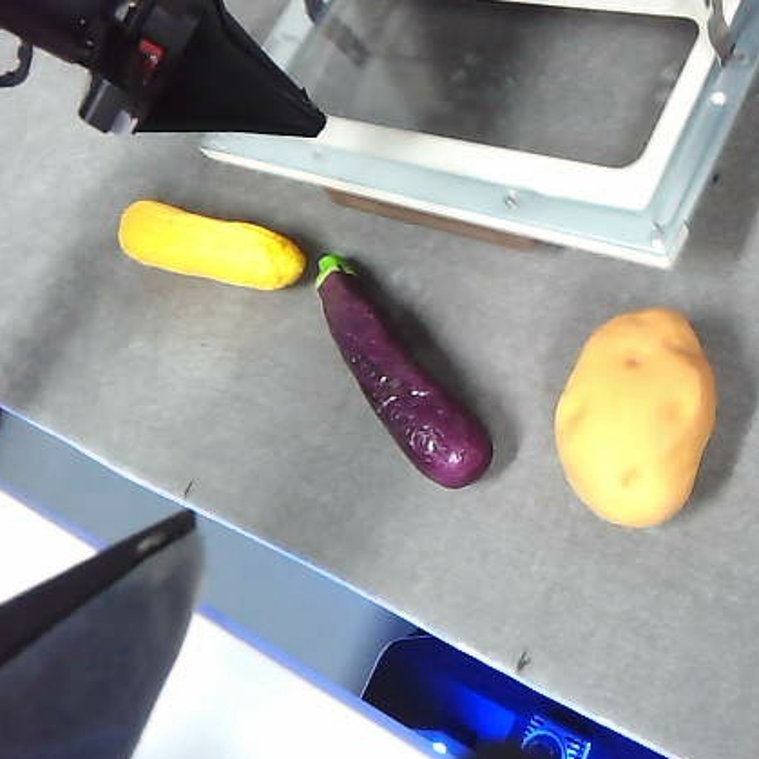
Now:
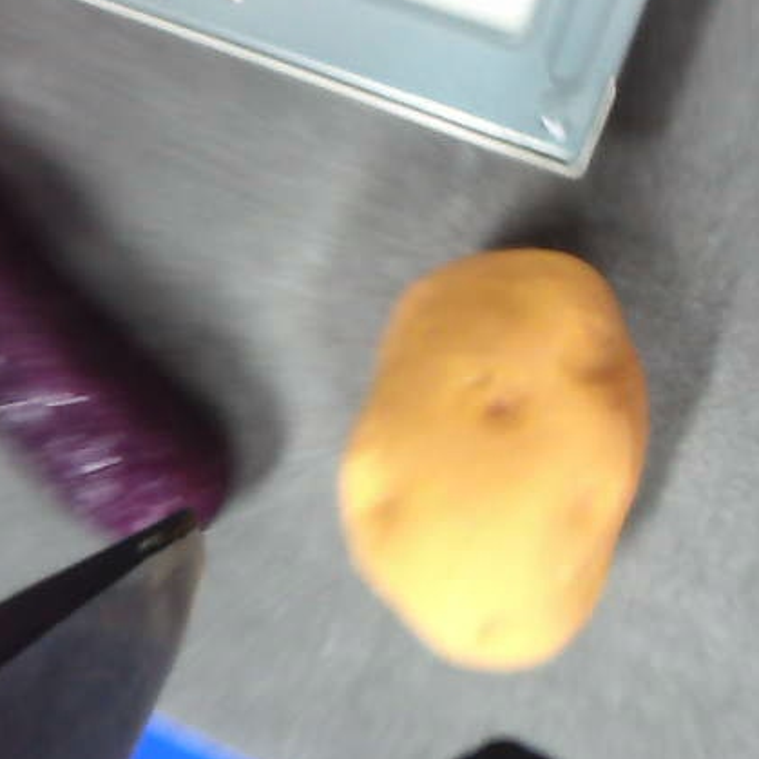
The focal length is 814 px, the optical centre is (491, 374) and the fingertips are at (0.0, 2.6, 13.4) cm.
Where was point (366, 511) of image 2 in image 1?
[568, 420]
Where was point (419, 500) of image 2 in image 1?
[592, 406]
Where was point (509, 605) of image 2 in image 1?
[637, 461]
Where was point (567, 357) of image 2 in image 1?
[666, 340]
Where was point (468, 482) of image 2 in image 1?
[616, 393]
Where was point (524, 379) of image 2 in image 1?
[644, 348]
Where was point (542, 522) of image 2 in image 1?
[653, 414]
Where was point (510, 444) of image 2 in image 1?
[636, 375]
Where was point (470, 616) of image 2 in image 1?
[617, 470]
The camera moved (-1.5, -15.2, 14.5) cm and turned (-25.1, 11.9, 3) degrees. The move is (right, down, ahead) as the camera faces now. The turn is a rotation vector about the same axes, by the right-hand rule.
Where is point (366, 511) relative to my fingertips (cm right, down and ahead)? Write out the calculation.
Same point in image 1: (568, 420)
Lens distortion: small
Corrected for the turn = (568, 420) rotated by (25.1, -11.9, -3) degrees = (387, 46)
Shift in y = 46 - 511 = -465 px
Pixels from centre = 46 - 374 = -328 px
Depth = (focal length * move down - pixels from centre * move ahead) / shift = (814 * (-15.2) - (-328) * 14.5) / (-465) = (-12372.8 - (-4756)) / (-465) = -7616.8 / (-465) = 16.4 cm
Right of the camera = (x - centre x) * depth / focal length = (366 - 491) * 16.4 / 814 = -2.5 cm
Down from the camera = (y - centre y) * depth / focal length = (511 - 374) * 16.4 / 814 = 2.8 cm
Offset = (right, down, depth) - fingertips = (-2.5, 2.8, 16.4) - (0.0, 2.6, 13.4) = (-2.5, 0.2, 3.0) cm
If I closed now, would that point be between the fingertips? no
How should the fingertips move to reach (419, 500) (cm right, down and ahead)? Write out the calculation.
Same point in image 1: (592, 406)
Lens distortion: small
Corrected for the turn = (592, 406) rotated by (25.1, -11.9, -3) degrees = (412, 29)
Shift in y = 29 - 500 = -471 px
Pixels from centre = 29 - 374 = -345 px
Depth = (focal length * move down - pixels from centre * move ahead) / shift = (814 * (-15.2) - (-345) * 14.5) / (-471) = (-12372.8 - (-5002.5)) / (-471) = -7370.3 / (-471) = 15.6 cm
Right of the camera = (x - centre x) * depth / focal length = (419 - 491) * 15.6 / 814 = -1.4 cm
Down from the camera = (y - centre y) * depth / focal length = (500 - 374) * 15.6 / 814 = 2.4 cm
Offset = (right, down, depth) - fingertips = (-1.4, 2.4, 15.6) - (0.0, 2.6, 13.4) = (-1.4, -0.2, 2.2) cm
If I closed now, would that point be between the fingertips? no
